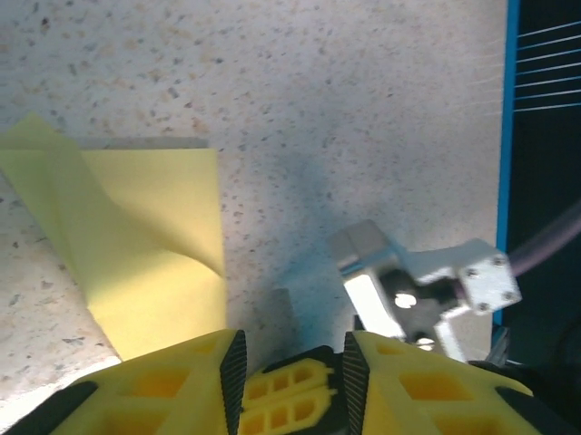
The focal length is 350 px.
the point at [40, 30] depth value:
10.8 cm
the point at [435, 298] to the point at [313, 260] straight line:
9.9 cm
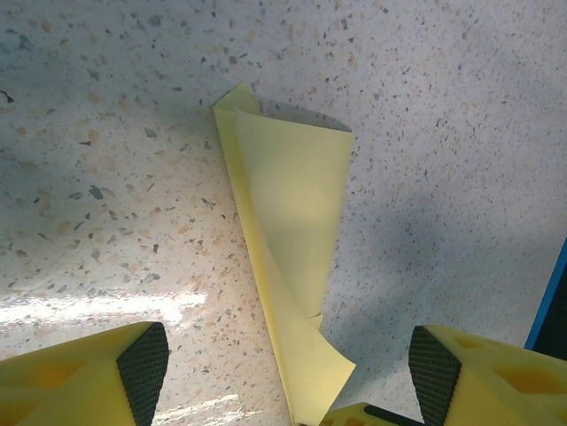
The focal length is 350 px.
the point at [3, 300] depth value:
10.5 cm
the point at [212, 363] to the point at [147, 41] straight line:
13.6 cm
